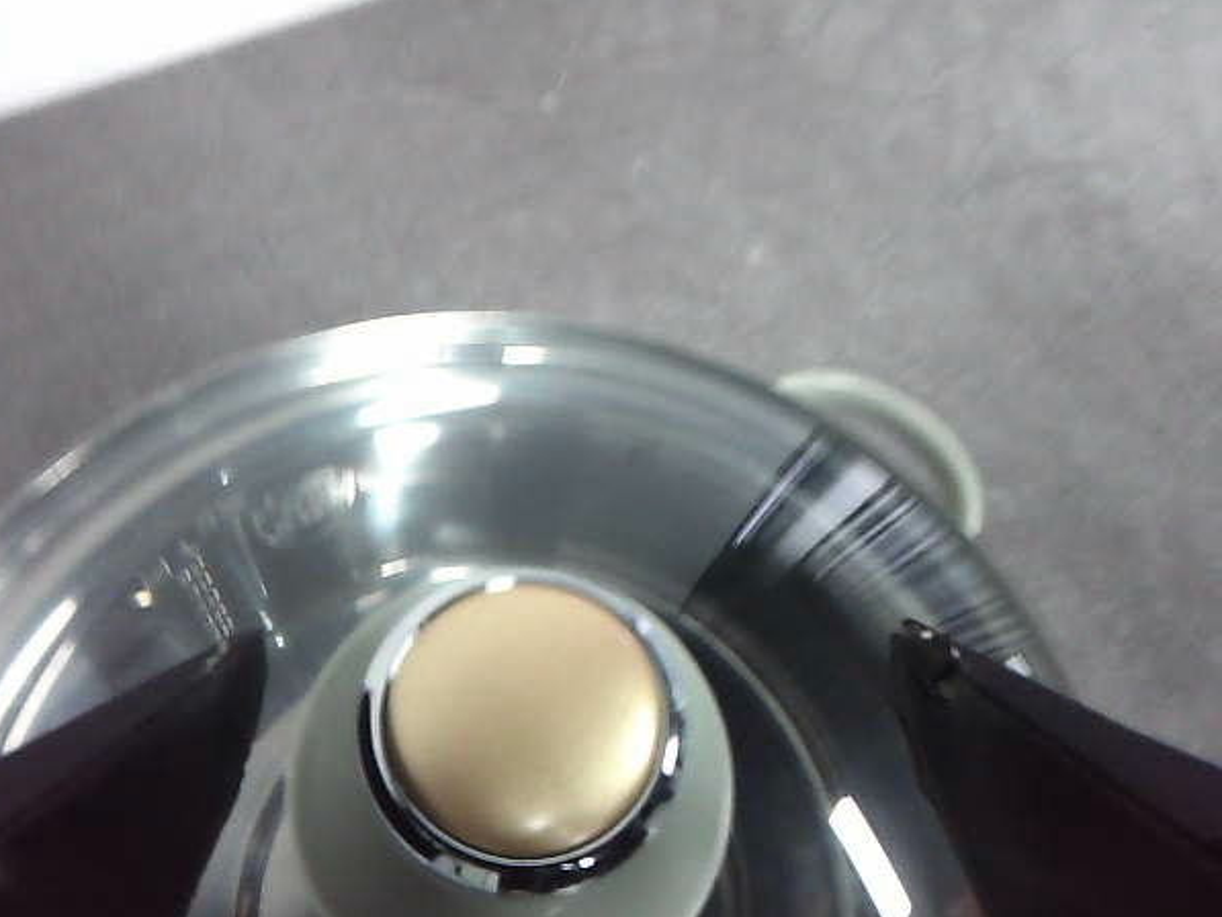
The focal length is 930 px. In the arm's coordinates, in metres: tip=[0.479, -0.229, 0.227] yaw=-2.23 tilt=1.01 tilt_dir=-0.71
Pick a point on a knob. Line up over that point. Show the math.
Knob: at (514, 723)
Where the gripper would land: (581, 655)
Gap right in the picture ≈ -0.010 m
Gap up in the picture ≈ -0.010 m
Picture right, in the arm's axes = (cos(yaw), sin(yaw)) = (cos(-2.23), sin(-2.23)) = (-0.612, -0.790)
Picture up, in the arm's axes = (-sin(yaw), cos(yaw)) = (0.790, -0.612)
Move = gap right × picture right + gap up × picture up = -0.010 × (-0.612, -0.790) + (-0.010) × (0.790, -0.612) = (-0.002, 0.014) m
New position = tip + move = (0.479, -0.229) + (-0.002, 0.014) = (0.477, -0.215) m
Distance to move = √((-0.002)² + 0.014²) = 0.014 m
Lined up before moving (within 0.02 m)? 0.014 < 0.02, so yes
